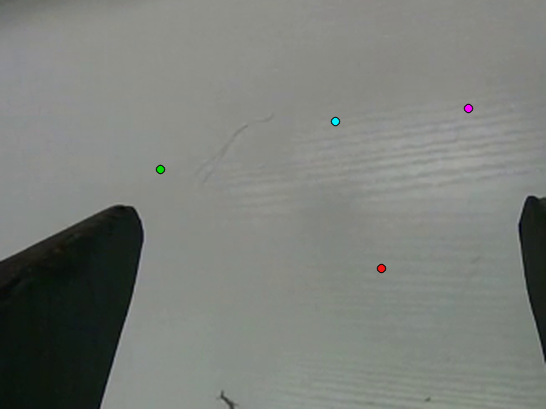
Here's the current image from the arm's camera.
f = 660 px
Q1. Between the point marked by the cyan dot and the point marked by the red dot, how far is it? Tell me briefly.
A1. Estimated: 8.0 centimeters.

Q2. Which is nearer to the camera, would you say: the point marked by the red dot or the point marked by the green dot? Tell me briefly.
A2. It looks like the point marked by the red dot is nearer.

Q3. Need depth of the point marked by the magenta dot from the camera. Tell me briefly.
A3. Around 30.7 centimeters.

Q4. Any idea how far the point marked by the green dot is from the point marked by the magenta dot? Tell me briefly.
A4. Roughly 19.1 centimeters.

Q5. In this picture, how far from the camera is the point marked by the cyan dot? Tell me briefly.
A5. 34.5 centimeters or so.

